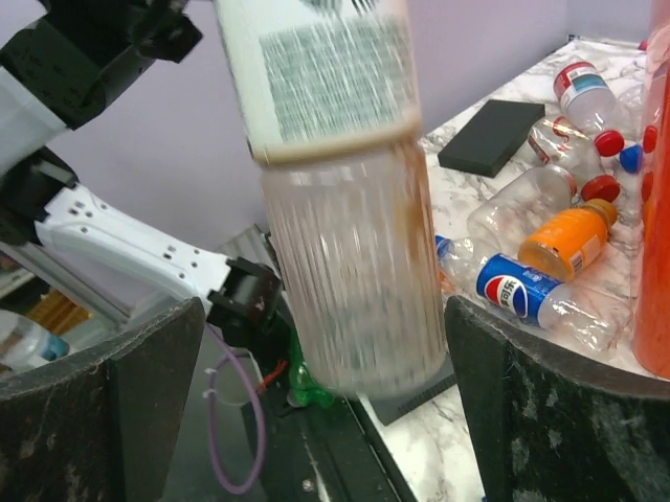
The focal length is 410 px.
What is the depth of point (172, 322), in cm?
12.3
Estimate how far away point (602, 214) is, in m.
0.459
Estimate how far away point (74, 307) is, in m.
1.872
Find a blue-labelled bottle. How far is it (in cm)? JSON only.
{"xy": [563, 309], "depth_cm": 39.0}
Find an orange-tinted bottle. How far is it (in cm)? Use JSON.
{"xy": [571, 240], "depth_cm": 43.1}
